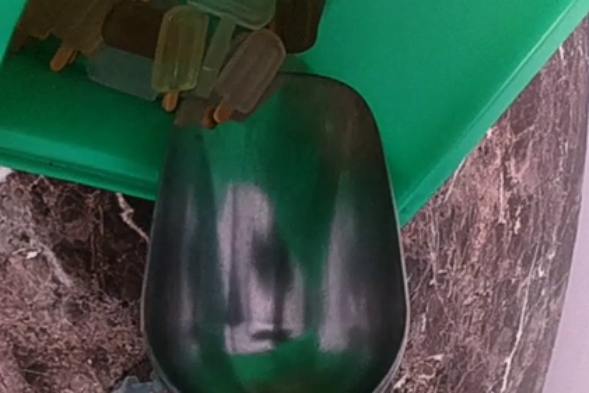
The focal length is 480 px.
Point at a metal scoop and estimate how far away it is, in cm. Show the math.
Pixel: (274, 294)
Edges: (147, 277), (399, 245)
Size in pixels = sqrt((399 - 147)^2 + (277 - 245)^2) = 254 px
True size: about 5.9 cm
Depth = focal length * true size / size in pixels = 480 * 5.9 / 254 = 11.1 cm
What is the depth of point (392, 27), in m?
0.139
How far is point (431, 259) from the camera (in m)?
0.294
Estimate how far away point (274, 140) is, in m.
0.129
